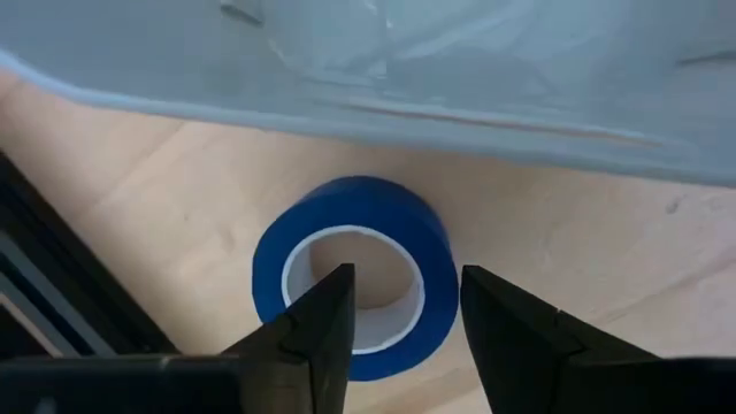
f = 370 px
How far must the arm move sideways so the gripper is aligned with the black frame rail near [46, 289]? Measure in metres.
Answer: 0.118 to the left
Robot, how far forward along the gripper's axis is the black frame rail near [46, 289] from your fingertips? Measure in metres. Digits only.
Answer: 0.010
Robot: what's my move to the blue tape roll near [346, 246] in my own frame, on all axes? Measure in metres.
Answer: 0.018 to the left; 0.002 up; 0.016 forward
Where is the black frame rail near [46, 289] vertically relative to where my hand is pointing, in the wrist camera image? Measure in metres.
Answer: 0.011 down
